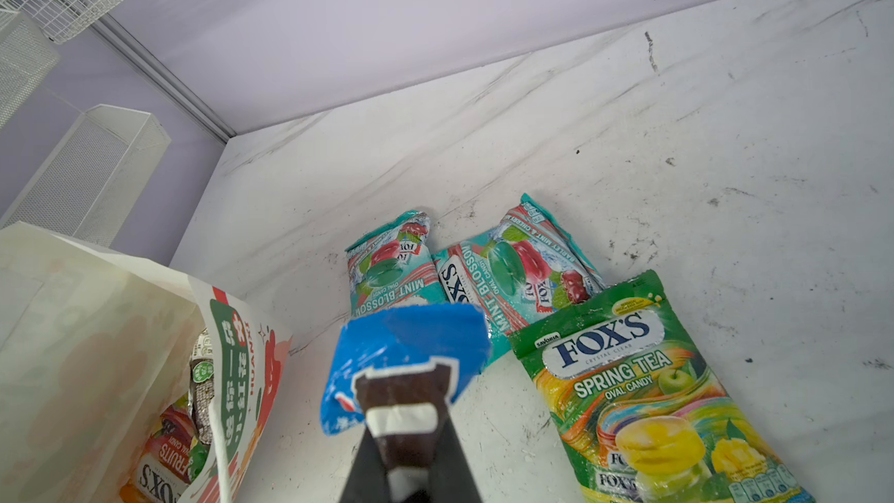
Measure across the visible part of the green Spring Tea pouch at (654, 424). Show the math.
Actual size ≈ 12.1 cm
Endpoints: (570, 464), (726, 392)
Size in pixels = √((726 - 570)² + (464 - 392)²) = 172 px
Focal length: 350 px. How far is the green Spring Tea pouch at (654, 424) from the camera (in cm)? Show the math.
Distance = focal length × actual size / size in pixels = 350 × 12.1 / 172 = 24.6 cm
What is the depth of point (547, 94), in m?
0.47
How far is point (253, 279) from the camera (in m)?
0.56
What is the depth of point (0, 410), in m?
0.24
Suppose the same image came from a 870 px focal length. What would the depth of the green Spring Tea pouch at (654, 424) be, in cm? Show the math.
Distance = focal length × actual size / size in pixels = 870 × 12.1 / 172 = 61.2 cm
